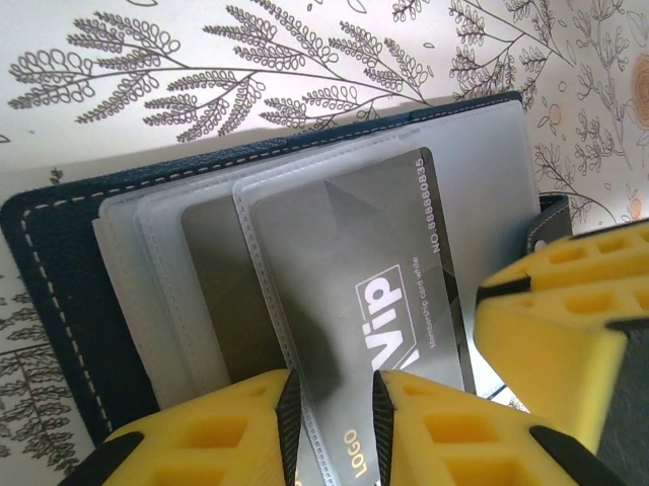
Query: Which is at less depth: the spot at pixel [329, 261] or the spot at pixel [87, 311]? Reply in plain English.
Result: That would be the spot at pixel [87, 311].
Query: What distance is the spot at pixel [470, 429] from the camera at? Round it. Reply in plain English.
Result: The camera is 7 cm from the spot at pixel [470, 429].
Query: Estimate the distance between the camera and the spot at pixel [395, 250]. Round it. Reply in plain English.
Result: Its depth is about 11 cm.
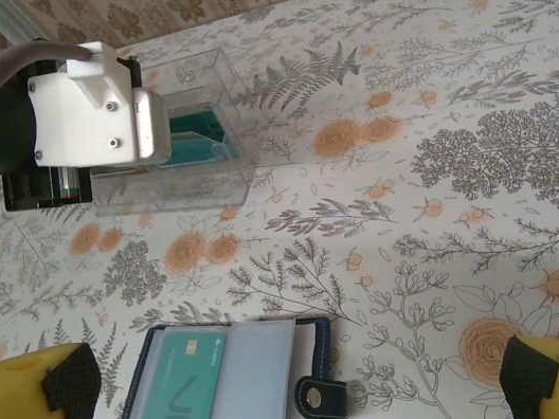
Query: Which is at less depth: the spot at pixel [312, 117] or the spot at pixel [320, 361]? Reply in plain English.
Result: That would be the spot at pixel [320, 361].
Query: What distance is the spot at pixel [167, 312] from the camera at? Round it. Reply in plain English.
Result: The camera is 35 cm from the spot at pixel [167, 312].
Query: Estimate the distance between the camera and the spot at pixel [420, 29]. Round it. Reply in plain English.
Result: Its depth is about 41 cm.
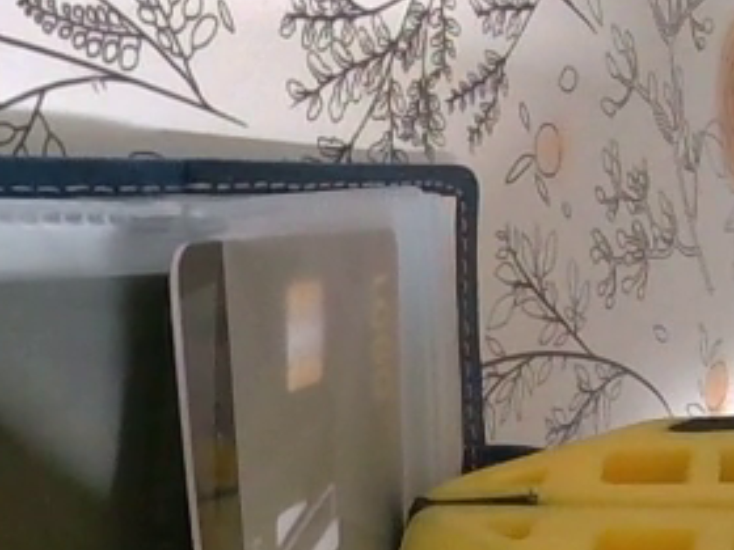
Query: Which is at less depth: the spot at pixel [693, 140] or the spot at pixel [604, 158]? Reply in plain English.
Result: That would be the spot at pixel [604, 158].
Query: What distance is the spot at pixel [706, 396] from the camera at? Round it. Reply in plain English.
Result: The camera is 24 cm from the spot at pixel [706, 396].
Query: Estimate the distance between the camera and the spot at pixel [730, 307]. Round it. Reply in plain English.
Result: Its depth is about 25 cm.
